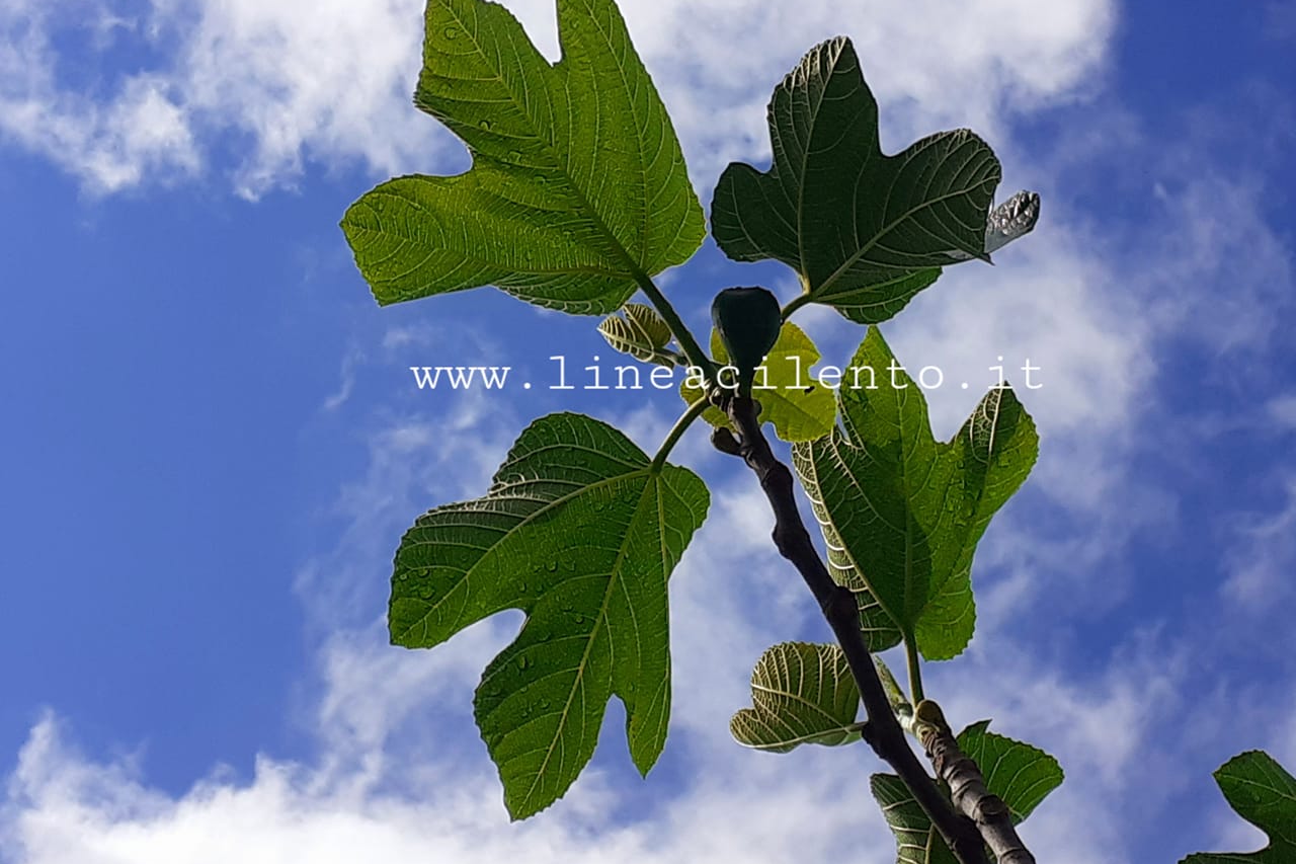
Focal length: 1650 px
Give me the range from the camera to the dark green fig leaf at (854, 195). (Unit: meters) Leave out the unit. 0.698
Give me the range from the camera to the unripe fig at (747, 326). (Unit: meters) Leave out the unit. 0.645
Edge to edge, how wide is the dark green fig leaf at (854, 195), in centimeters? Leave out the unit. 11.2
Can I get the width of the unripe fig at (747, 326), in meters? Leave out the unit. 0.025
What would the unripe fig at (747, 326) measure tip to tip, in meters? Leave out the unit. 0.039
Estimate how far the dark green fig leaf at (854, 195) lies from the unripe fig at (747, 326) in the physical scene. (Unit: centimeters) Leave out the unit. 9.0
